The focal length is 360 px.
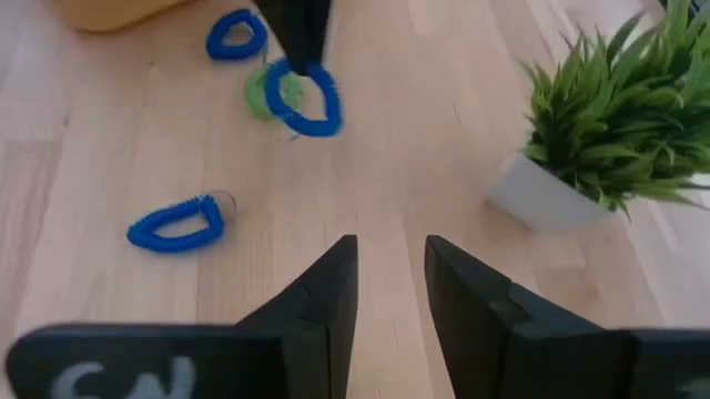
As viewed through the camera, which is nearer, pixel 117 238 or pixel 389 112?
pixel 117 238

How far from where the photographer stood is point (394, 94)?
0.315m

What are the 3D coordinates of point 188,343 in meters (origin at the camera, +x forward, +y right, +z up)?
(0.035, -0.016, -0.014)

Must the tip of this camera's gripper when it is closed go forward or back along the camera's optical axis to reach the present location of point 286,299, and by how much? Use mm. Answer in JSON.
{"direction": "back", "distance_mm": 42}

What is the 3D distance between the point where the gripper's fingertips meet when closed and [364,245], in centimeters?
14.4

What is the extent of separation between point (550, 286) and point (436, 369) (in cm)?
10.8

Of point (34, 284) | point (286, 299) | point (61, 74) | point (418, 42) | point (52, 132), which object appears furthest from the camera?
point (418, 42)

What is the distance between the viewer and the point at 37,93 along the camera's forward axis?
261 millimetres

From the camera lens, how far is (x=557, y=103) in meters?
0.212

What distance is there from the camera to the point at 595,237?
0.286 metres

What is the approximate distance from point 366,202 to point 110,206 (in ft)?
0.563

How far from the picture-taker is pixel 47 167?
9.38 inches

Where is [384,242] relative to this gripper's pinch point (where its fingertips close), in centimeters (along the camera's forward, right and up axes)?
(14.7, 1.1, -1.2)

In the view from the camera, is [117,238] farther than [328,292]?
Yes

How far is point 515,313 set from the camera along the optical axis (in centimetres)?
6.4

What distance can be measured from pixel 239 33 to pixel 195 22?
3.9 centimetres

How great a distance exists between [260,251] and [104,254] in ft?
0.307

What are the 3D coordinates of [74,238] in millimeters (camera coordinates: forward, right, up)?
(223, -174, -25)

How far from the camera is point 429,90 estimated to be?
12.76 inches

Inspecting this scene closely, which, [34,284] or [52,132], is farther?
[52,132]

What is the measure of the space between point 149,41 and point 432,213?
0.884 ft

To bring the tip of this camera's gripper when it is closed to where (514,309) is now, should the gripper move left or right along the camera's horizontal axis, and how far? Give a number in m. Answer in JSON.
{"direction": "right", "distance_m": 0.018}

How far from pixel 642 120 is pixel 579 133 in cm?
2.8

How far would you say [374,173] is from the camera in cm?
27.9

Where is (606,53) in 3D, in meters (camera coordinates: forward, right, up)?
(0.190, 0.134, 0.077)

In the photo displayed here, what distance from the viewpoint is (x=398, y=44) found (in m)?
0.343

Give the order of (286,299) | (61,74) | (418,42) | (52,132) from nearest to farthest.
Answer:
1. (286,299)
2. (52,132)
3. (61,74)
4. (418,42)
